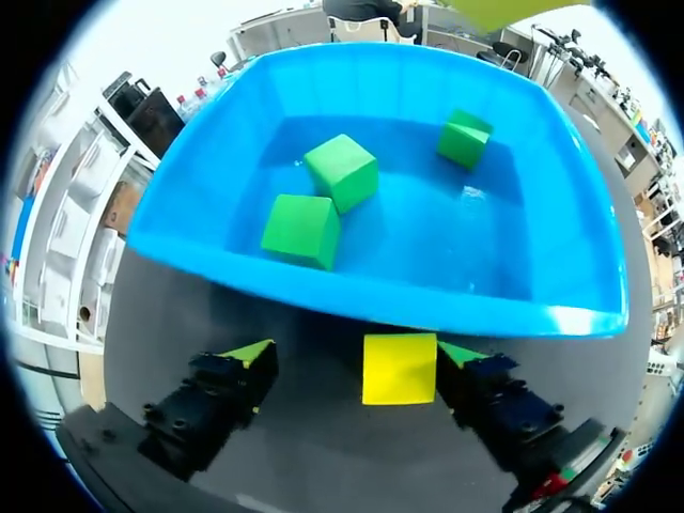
Query: How far does the surface at 239,126 lie from the point of view of this shot?
Result: I'd say 120 millimetres.
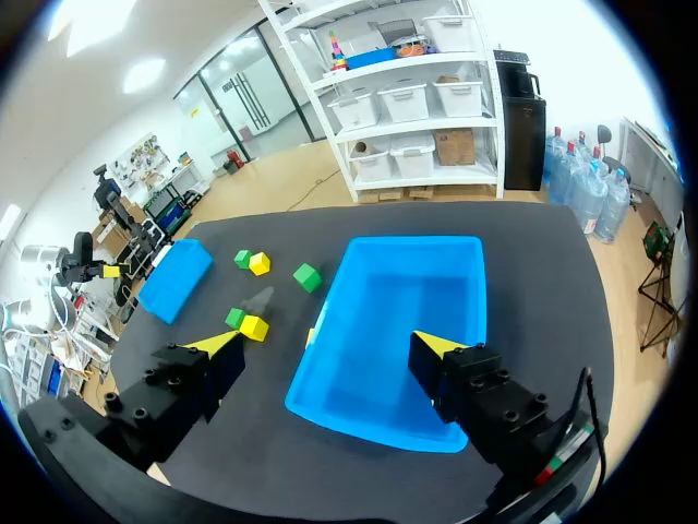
Query: How far does the surface at 224,207 lie from the point of view of this shot?
Result: I'd say 2974 millimetres.
